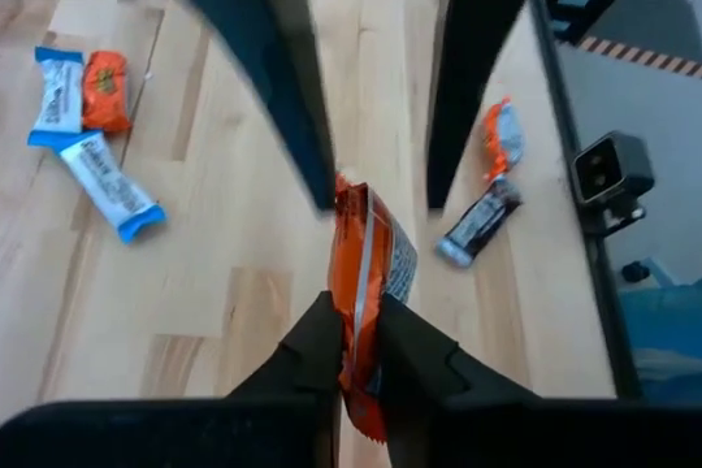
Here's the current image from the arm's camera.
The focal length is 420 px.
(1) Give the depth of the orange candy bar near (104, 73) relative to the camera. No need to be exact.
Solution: 0.32 metres
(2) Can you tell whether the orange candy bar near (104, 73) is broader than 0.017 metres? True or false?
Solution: true
